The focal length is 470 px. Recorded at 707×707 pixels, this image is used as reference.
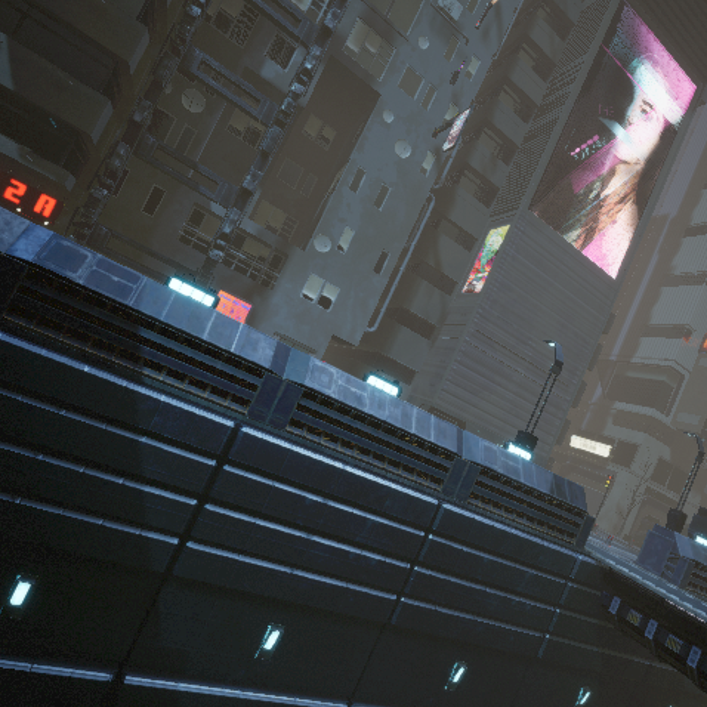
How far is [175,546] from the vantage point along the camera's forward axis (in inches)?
417

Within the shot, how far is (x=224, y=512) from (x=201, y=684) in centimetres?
425

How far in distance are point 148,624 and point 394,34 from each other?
89.0ft

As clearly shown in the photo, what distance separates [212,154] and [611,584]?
2471 cm

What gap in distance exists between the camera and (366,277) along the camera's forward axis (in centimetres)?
2514

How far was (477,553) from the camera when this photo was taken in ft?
44.1

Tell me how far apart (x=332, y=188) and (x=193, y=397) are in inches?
719

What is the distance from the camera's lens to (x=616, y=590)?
590 inches

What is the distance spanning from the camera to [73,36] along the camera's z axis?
59.3ft

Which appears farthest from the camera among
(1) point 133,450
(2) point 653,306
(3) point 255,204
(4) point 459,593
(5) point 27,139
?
(2) point 653,306

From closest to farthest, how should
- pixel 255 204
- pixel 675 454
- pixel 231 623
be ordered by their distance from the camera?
pixel 231 623 < pixel 255 204 < pixel 675 454

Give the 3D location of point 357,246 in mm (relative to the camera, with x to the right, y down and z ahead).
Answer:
(290, -5475, 24874)

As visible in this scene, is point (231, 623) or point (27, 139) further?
point (27, 139)

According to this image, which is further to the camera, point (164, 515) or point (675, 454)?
point (675, 454)

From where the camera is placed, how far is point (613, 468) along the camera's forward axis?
1756 inches

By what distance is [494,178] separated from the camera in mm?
29156

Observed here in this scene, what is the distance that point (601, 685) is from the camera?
52.7 ft

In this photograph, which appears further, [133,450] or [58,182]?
[58,182]

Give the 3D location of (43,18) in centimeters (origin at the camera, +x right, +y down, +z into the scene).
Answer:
(-1047, -1136, 1777)

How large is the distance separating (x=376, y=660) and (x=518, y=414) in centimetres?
1795

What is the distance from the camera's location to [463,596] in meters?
13.4

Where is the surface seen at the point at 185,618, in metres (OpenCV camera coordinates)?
(-3.84, 6.16, 10.98)

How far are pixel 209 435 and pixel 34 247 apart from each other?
505cm
